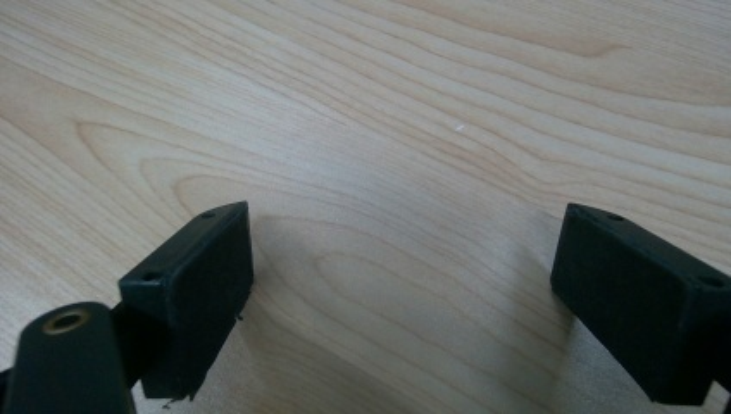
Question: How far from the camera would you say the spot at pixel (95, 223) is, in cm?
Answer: 11.3 centimeters

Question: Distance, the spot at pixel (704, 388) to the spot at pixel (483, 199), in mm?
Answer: 66 millimeters

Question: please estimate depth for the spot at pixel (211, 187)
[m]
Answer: 0.118 meters

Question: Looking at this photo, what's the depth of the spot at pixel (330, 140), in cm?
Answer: 12.6 centimeters

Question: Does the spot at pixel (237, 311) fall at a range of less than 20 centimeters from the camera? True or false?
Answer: true

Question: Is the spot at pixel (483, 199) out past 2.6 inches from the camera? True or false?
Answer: true

